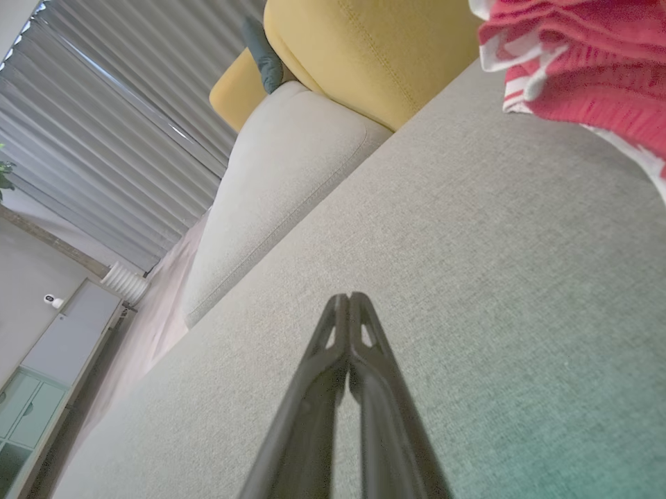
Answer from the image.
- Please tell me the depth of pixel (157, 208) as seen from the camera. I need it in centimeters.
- 379.3 centimeters
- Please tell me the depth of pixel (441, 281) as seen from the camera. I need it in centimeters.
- 18.3 centimeters
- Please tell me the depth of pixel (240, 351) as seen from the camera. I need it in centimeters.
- 29.2 centimeters
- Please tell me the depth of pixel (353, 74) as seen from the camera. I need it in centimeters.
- 58.4 centimeters
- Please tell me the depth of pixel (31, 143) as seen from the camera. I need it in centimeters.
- 330.3 centimeters
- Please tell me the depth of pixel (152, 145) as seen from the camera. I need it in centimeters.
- 352.0 centimeters
